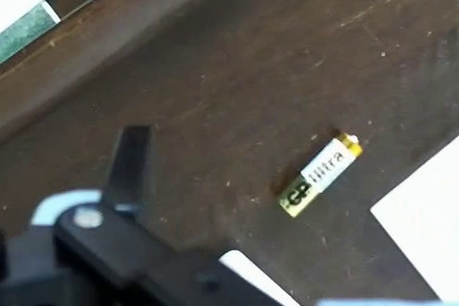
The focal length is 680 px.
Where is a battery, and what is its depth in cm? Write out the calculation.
Position in the image: (337, 154)
Opposite edges: (283, 209), (356, 137)
Span in the image = √((356 − 283)² + (209 − 137)²) = 103 px
True span ≈ 5.2 cm
Distance = focal length × true span / span in the image = 680 × 5.2 / 103 = 34.3 cm
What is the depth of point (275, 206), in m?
0.354
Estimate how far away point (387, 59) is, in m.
0.350
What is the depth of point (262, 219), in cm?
35.4
